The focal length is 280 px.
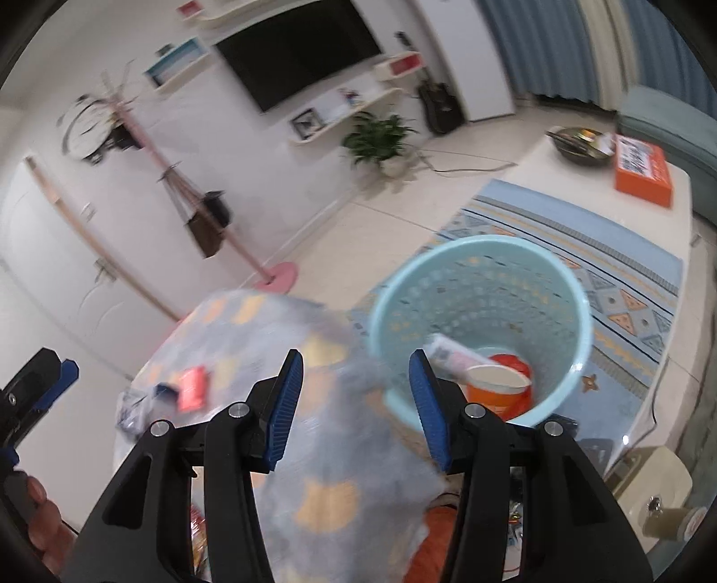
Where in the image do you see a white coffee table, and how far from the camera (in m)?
(583, 188), 0.589 m

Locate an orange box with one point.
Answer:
(643,170)

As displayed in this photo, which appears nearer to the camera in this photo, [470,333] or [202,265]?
[470,333]

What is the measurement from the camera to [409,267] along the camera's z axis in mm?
378

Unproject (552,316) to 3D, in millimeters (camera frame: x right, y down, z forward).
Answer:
(260, 33, 304)

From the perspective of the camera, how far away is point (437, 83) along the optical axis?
182.7cm

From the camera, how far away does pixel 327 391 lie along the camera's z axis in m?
0.223

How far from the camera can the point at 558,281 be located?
0.270 metres

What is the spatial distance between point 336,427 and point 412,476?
0.087 metres

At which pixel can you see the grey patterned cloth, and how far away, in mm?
[323,476], 176 mm

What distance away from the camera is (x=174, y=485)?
0.157 ft

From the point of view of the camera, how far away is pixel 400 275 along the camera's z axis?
1.240 feet

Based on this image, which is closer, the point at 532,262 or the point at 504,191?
the point at 532,262

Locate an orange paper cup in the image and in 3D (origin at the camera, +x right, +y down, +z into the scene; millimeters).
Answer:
[498,390], at (205, 145, 352)

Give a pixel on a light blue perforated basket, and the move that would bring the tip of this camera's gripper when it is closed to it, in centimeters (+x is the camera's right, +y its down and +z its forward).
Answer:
(489,269), offset (19.0, -6.9, 24.3)

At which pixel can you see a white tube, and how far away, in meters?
(453, 356), 0.393 meters

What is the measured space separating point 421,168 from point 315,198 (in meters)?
0.797

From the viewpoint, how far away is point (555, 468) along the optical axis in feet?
0.153

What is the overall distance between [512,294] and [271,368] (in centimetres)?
35.1

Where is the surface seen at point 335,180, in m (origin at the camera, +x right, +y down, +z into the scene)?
(-0.164, -0.807, 1.883)

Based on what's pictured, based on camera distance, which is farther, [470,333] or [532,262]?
[470,333]

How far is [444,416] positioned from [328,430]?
0.498ft

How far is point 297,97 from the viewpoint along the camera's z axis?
146.1 cm
